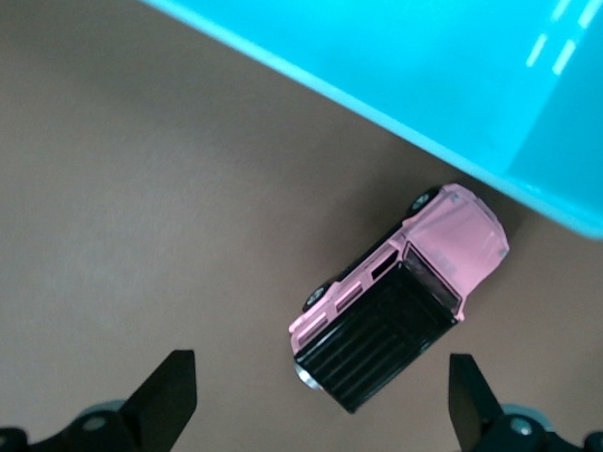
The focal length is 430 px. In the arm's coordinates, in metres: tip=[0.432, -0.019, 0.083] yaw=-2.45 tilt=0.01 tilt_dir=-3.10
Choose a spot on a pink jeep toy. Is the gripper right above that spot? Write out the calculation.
Pink jeep toy: pixel (370, 320)
Going straight down, the gripper lands at: (331, 308)
Error right in the picture ≈ 0.020 m
Error up in the picture ≈ -0.004 m
Picture right, in the arm's axes = (cos(yaw), sin(yaw)) = (cos(-2.45), sin(-2.45)) = (-0.770, -0.638)
Picture up, in the arm's axes = (-sin(yaw), cos(yaw)) = (0.638, -0.770)
Move = error right * picture right + error up * picture up = 0.020 * (-0.770, -0.638) + (-0.004) * (0.638, -0.770) = (-0.018, -0.010) m
Target = tip + move = (0.432, -0.019) + (-0.018, -0.010) = (0.414, -0.029) m
Length of the move = sqrt((-0.018)^2 + (-0.010)^2) = 0.021 m
Lined up (within 0.02 m)? 0.021 >= 0.02, so no
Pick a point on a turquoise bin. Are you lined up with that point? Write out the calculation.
Turquoise bin: pixel (542, 60)
Going straight down, the gripper lands at: (331, 308)
Error right in the picture ≈ 0.119 m
Error up in the picture ≈ 0.128 m
Picture right, in the arm's axes = (cos(yaw), sin(yaw)) = (cos(-2.45), sin(-2.45)) = (-0.770, -0.638)
Picture up, in the arm's axes = (-sin(yaw), cos(yaw)) = (0.638, -0.770)
Move = error right * picture right + error up * picture up = 0.119 * (-0.770, -0.638) + 0.128 * (0.638, -0.770) = (-0.010, -0.174) m
Target = tip + move = (0.432, -0.019) + (-0.010, -0.174) = (0.422, -0.193) m
Length of the move = sqrt((-0.010)^2 + (-0.174)^2) = 0.174 m
Lined up (within 0.02 m)? 0.174 >= 0.02, so no
